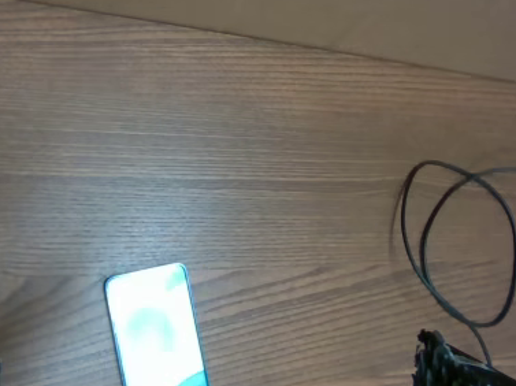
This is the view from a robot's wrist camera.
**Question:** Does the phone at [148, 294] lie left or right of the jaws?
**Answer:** left

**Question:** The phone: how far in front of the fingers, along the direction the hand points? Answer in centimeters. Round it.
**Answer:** around 25 centimetres

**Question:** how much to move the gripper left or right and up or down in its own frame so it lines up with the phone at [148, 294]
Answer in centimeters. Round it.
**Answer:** 5 centimetres to the left, 18 centimetres down

